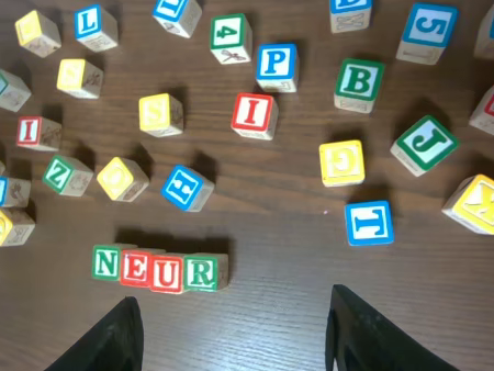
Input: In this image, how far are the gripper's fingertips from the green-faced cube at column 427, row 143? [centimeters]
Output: about 22.0 cm
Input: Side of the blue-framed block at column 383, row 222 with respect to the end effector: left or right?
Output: right
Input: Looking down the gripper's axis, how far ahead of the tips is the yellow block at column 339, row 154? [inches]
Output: about 7.2 in
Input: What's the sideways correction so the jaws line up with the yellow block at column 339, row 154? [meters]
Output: right by 0.084 m
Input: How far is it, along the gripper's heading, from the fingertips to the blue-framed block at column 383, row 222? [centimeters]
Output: about 14.9 cm
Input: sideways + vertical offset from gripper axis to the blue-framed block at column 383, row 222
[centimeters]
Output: right by 11.2 cm / down by 5.3 cm
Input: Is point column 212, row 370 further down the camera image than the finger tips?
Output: yes
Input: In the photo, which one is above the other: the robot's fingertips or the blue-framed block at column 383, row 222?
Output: the blue-framed block at column 383, row 222
